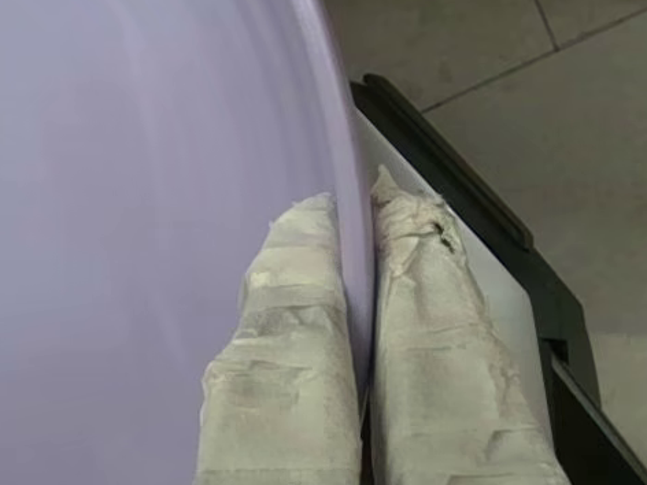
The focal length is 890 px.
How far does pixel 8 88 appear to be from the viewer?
0.17 meters

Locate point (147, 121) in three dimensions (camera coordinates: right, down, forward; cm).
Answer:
(-3.3, -2.2, 16.4)

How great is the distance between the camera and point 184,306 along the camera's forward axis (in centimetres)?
16.8

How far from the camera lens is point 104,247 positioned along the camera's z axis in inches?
6.86

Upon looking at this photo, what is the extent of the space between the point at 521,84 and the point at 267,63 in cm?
54.0

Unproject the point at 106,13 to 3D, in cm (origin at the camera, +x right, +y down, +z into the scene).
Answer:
(-4.0, -4.2, 16.2)

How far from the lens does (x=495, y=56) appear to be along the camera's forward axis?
0.66 m

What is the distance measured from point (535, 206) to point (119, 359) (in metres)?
0.53

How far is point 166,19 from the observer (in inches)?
6.15

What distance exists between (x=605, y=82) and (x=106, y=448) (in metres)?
0.54

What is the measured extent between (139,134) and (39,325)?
5.0 centimetres

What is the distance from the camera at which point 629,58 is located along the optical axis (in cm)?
62.7

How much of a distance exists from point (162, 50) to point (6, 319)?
0.07 m

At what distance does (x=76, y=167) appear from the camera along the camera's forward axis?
173 mm

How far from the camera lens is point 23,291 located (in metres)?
0.18

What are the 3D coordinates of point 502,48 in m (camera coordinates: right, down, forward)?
(0.130, -0.142, 0.660)

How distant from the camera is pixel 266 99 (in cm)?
14.8
